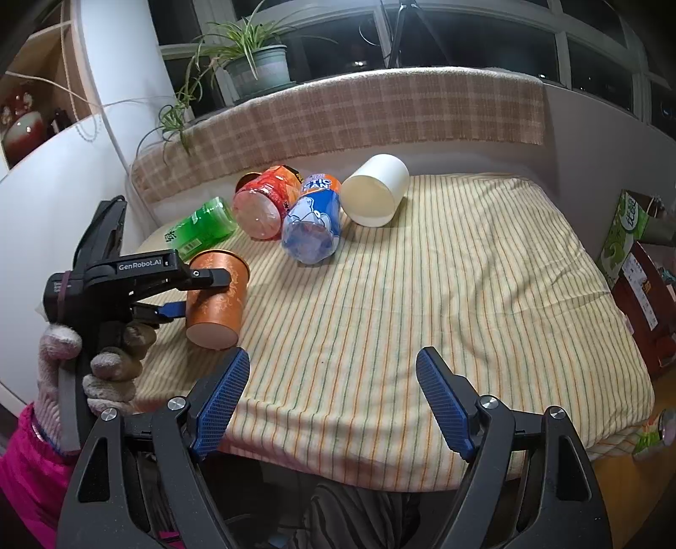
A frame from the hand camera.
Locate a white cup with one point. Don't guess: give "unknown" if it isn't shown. (x=374, y=196)
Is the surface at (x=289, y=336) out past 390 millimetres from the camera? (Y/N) N
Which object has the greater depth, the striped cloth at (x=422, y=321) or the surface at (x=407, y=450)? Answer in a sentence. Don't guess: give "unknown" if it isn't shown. Measured from the camera, the farther of the striped cloth at (x=422, y=321) and the surface at (x=407, y=450) is the striped cloth at (x=422, y=321).
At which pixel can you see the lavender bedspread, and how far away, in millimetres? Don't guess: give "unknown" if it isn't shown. unknown
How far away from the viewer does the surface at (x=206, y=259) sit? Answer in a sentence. The camera sees the surface at (x=206, y=259) at a depth of 232 millimetres.
